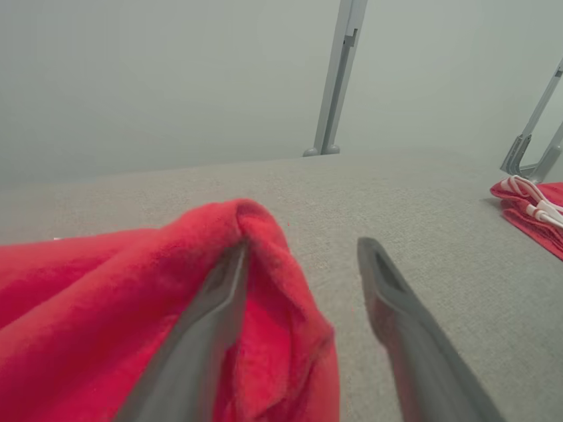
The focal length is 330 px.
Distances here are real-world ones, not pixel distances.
distance pixel column 133, row 3 to pixel column 290, row 187 = 36.2 cm
farther item, pixel column 100, row 115 vs pixel column 522, row 46 = pixel column 522, row 46
closest between pixel column 290, row 187 and pixel column 10, row 88 = pixel column 290, row 187
